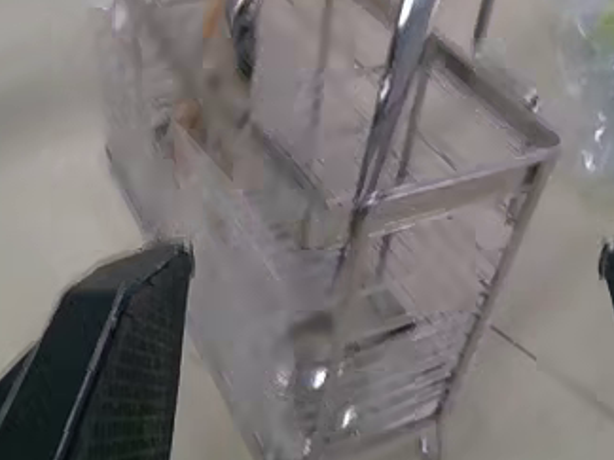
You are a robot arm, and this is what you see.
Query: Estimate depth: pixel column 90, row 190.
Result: 37.5 cm
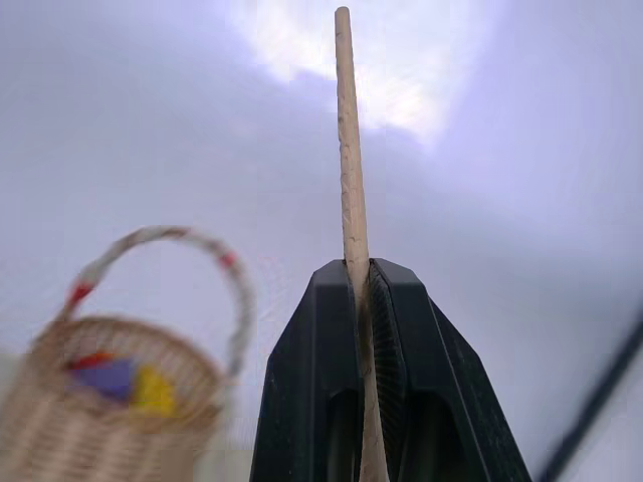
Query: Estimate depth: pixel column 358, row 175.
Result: 10.3 cm
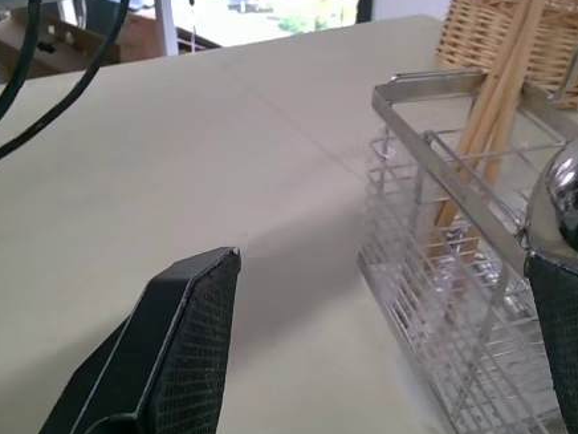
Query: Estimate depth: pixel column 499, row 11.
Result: 57.5 cm
